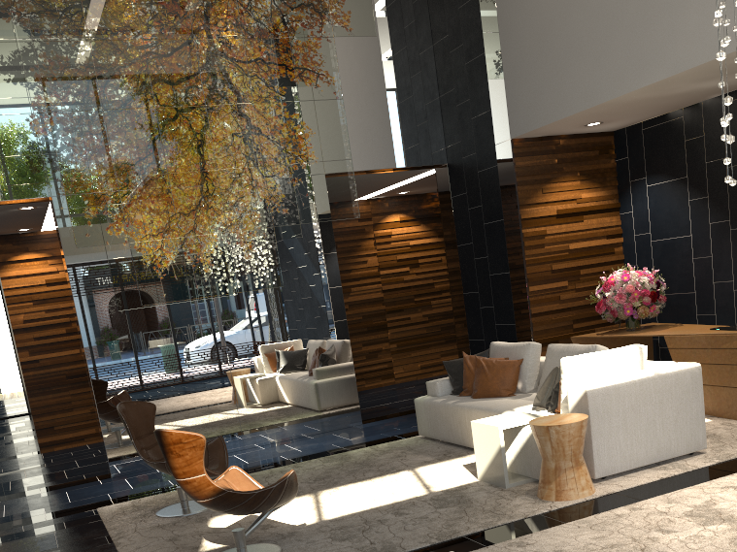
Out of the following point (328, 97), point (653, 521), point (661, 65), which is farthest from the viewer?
point (328, 97)

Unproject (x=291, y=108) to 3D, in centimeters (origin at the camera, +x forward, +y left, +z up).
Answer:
(850, 72, 155)

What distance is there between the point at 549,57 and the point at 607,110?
0.74 m

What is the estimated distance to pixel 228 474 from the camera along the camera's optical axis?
5359 millimetres

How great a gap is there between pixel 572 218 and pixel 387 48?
2.81 m

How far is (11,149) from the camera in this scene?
7.51 meters

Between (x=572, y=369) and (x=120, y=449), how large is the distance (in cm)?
492

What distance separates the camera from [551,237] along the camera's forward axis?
9038 millimetres

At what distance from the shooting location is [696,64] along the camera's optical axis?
6.56 meters

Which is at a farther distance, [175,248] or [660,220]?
[660,220]

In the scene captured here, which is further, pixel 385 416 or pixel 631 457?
pixel 385 416

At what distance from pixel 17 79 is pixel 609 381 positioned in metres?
5.45

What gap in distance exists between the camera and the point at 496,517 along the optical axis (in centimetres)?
511

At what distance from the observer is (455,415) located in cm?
738

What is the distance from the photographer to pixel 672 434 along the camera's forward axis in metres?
5.83

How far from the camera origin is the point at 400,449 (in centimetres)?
772

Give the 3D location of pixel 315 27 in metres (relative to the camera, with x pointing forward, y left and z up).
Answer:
(8.65, 0.50, 2.30)

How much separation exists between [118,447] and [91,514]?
1629mm

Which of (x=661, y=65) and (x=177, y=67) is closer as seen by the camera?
(x=661, y=65)

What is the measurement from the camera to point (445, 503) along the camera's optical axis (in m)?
5.63

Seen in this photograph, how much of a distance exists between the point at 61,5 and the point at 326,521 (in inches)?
197

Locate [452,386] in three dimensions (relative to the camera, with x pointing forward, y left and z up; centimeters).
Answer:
(797, -80, -105)

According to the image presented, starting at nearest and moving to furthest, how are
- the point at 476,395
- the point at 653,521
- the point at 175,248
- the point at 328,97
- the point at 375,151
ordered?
the point at 653,521 → the point at 476,395 → the point at 175,248 → the point at 328,97 → the point at 375,151
